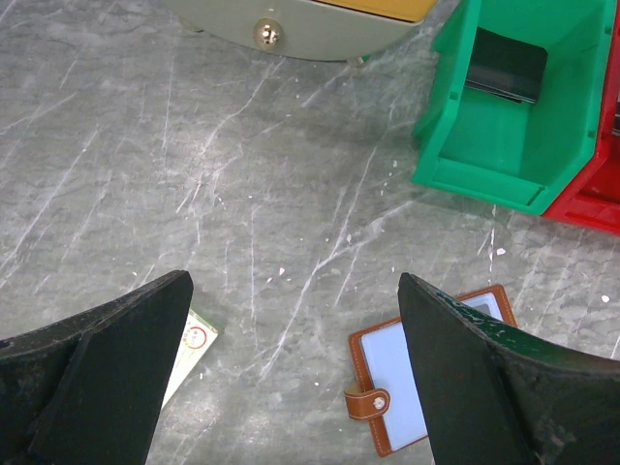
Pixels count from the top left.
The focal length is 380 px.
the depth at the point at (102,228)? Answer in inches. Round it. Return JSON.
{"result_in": 13}
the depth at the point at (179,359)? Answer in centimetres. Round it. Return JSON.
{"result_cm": 29}
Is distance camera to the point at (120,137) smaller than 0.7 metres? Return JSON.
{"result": true}
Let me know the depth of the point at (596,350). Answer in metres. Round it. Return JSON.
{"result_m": 0.35}
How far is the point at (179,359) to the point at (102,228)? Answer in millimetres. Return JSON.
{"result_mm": 136}
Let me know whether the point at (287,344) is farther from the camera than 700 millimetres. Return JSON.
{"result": false}
